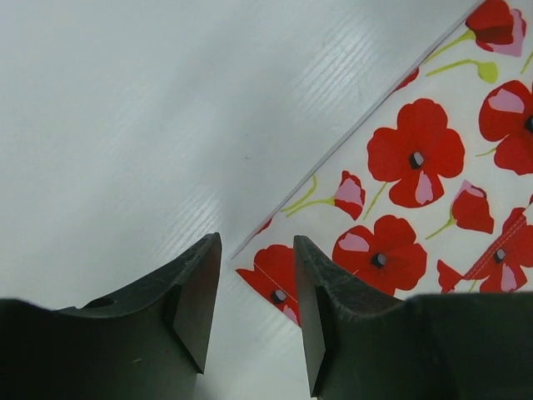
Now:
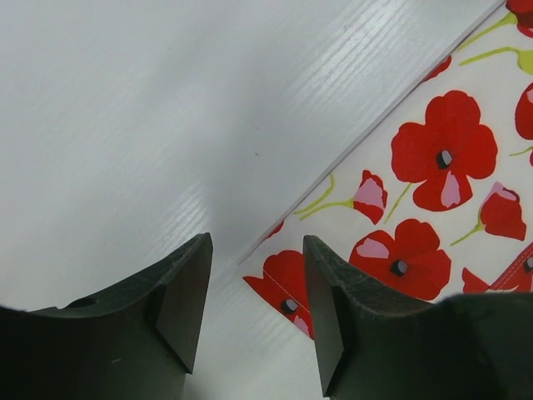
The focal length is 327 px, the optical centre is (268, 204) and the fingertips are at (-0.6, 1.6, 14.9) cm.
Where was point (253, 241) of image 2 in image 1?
[245, 236]
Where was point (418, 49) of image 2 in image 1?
[389, 62]
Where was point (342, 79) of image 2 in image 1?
[322, 90]
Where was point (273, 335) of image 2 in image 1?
[265, 324]
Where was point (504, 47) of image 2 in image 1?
[465, 60]
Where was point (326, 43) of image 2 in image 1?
[307, 58]
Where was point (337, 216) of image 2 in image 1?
[320, 212]
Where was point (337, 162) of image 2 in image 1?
[320, 163]
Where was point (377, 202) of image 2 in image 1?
[356, 199]
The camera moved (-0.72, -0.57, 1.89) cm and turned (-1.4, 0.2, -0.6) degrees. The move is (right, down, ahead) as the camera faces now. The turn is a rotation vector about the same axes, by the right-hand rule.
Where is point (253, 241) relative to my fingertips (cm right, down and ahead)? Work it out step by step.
Same point in image 1: (245, 236)
Lens distortion: small
With the camera's turn undone = (245, 236) rotated by (1.4, -0.2, 0.6) degrees = (244, 228)
Disparity in y = 228 − 241 = -13 px
Pixels from centre = 228 − 204 = 24 px
Depth = (focal length × move down − pixels from centre × move ahead) ÷ disparity = (327 × (-0.57) − 24 × 1.89) ÷ (-13) = (-186.39 − 45.36) ÷ (-13) = -231.75 ÷ (-13) = 17.8 cm
Right of the camera = (x − centre x) × depth ÷ focal length = (253 − 268) × 17.8 ÷ 327 = -0.8 cm
Down from the camera = (y − centre y) × depth ÷ focal length = (241 − 204) × 17.8 ÷ 327 = 2.0 cm
Offset = (right, down, depth) − fingertips = (-0.8, 2.0, 17.8) − (-0.6, 1.6, 14.9) = (-0.2, 0.4, 2.9) cm
Between the fingers? no
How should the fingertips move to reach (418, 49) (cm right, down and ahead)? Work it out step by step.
Same point in image 1: (389, 62)
Lens distortion: small
With the camera's turn undone = (389, 62) rotated by (1.4, -0.2, 0.6) degrees = (391, 54)
Disparity in x = 391 − 418 = -27 px
Pixels from centre = 391 − 268 = 123 px
Depth = (focal length × move right − pixels from centre × move ahead) ÷ disparity = (327 × (-0.72) − 123 × 1.89) ÷ (-27) = (-235.44 − 232.47) ÷ (-27) = -467.91 ÷ (-27) = 17.3 cm
Right of the camera = (x − centre x) × depth ÷ focal length = (418 − 268) × 17.3 ÷ 327 = 7.9 cm
Down from the camera = (y − centre y) × depth ÷ focal length = (49 − 204) × 17.3 ÷ 327 = -8.2 cm
Offset = (right, down, depth) − fingertips = (7.9, -8.2, 17.3) − (-0.6, 1.6, 14.9) = (8.5, -9.8, 2.4) cm
Between the fingers? no
